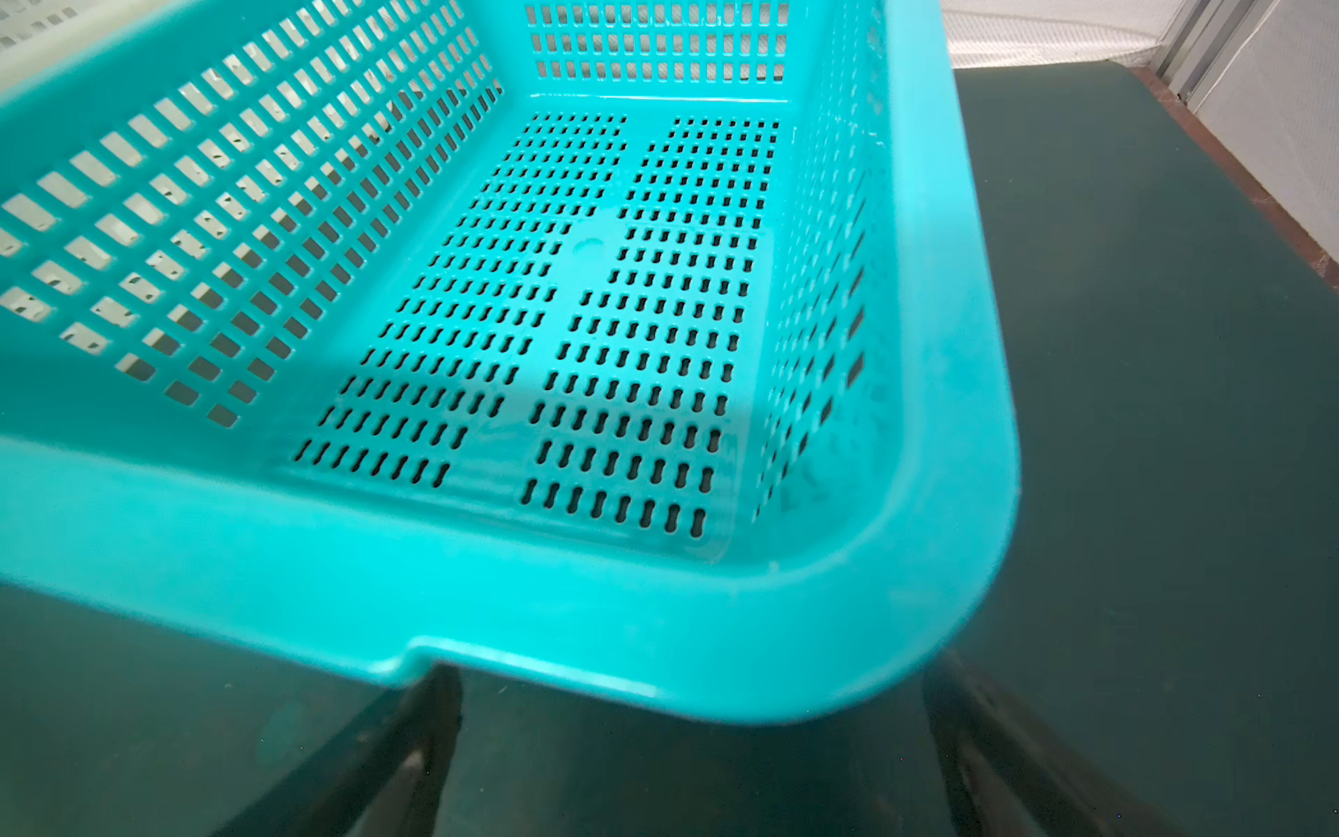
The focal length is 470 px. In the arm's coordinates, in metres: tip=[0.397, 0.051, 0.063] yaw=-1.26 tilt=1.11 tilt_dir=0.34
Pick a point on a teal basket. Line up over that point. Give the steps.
Teal basket: at (508, 602)
Going straight down, the gripper lands at: (682, 673)
Gap right in the picture ≈ -0.015 m
Gap up in the picture ≈ 0.000 m
Picture right, in the arm's axes = (cos(yaw), sin(yaw)) = (cos(-1.26), sin(-1.26)) = (0.306, -0.952)
Picture up, in the arm's axes = (-sin(yaw), cos(yaw)) = (0.952, 0.306)
Move = gap right * picture right + gap up * picture up = -0.015 * (0.306, -0.952) + 0.000 * (0.952, 0.306) = (-0.005, 0.014) m
Goal = tip + move = (0.397, 0.051) + (-0.005, 0.014) = (0.392, 0.065) m
Distance to move = sqrt((-0.005)^2 + 0.014^2) = 0.015 m
Lined up before the move (within 0.02 m)? 0.015 < 0.02, so yes
